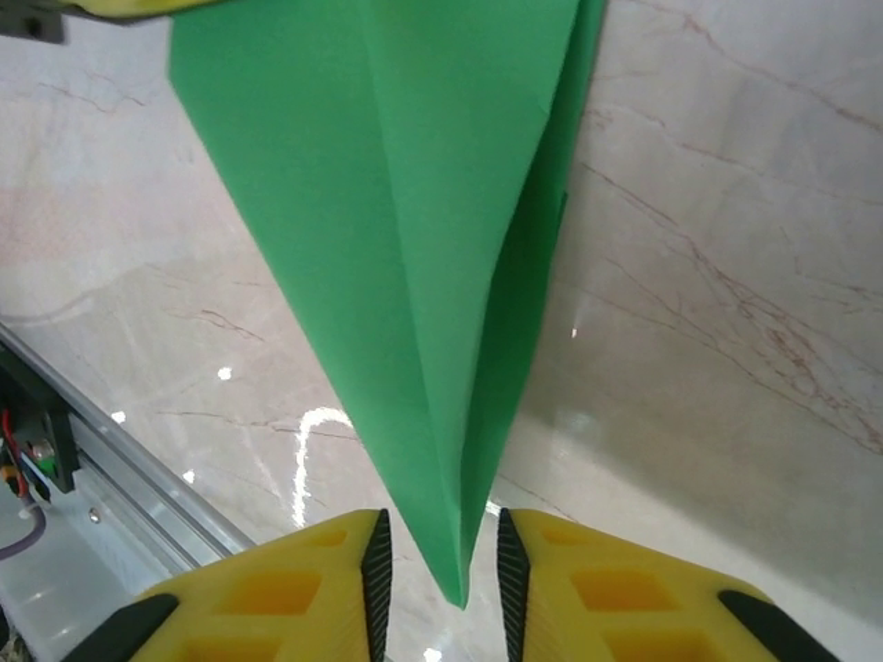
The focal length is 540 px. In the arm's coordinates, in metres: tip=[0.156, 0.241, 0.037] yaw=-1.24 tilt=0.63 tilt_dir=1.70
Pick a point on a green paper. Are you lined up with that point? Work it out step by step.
Green paper: pixel (388, 138)
Where the gripper would land, going straight down: (488, 494)
Gap right in the picture ≈ -0.022 m
Gap up in the picture ≈ 0.065 m
Picture right, in the arm's axes = (cos(yaw), sin(yaw)) = (cos(-1.24), sin(-1.24)) = (0.325, -0.946)
Picture up, in the arm's axes = (-sin(yaw), cos(yaw)) = (0.946, 0.325)
Move = gap right × picture right + gap up × picture up = -0.022 × (0.325, -0.946) + 0.065 × (0.946, 0.325) = (0.054, 0.042) m
Target = tip + move = (0.156, 0.241) + (0.054, 0.042) = (0.210, 0.283) m
Length of the move = √(0.054² + 0.042²) = 0.068 m
Lined up (within 0.02 m)? 0.068 ≥ 0.02, so no
